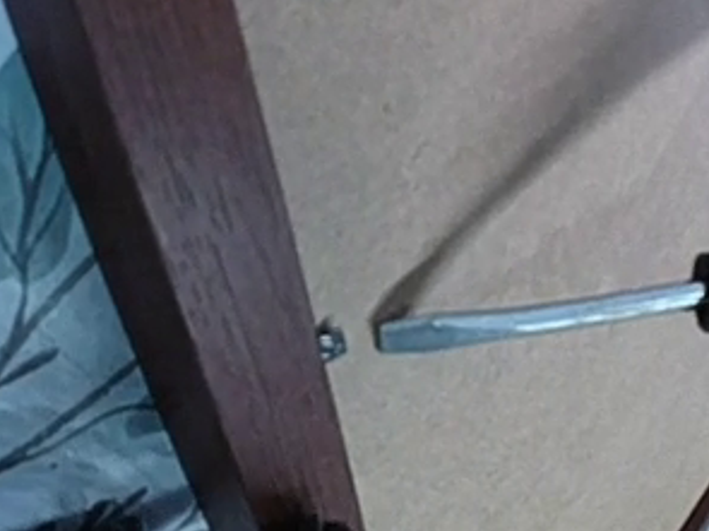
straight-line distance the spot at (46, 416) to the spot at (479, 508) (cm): 9.3
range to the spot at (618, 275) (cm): 16.6
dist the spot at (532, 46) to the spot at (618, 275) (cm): 6.5
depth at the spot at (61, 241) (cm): 8.0
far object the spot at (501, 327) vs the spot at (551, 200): spot at (551, 200)
